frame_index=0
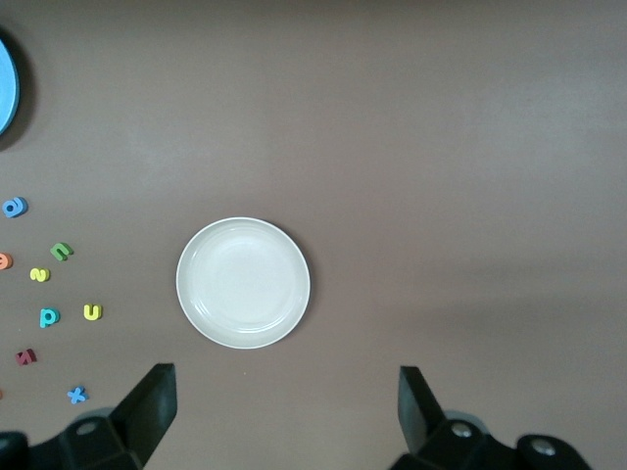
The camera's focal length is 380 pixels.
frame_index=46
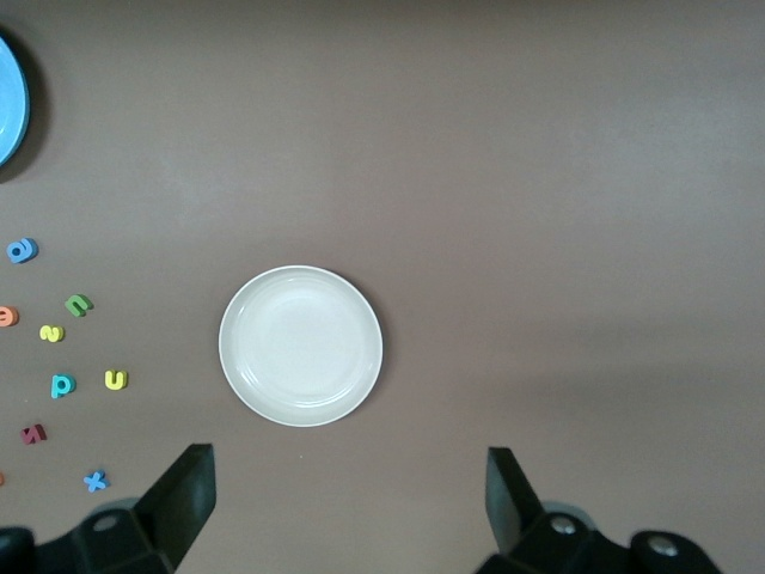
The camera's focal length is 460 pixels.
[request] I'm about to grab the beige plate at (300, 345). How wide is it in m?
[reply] about 0.199m
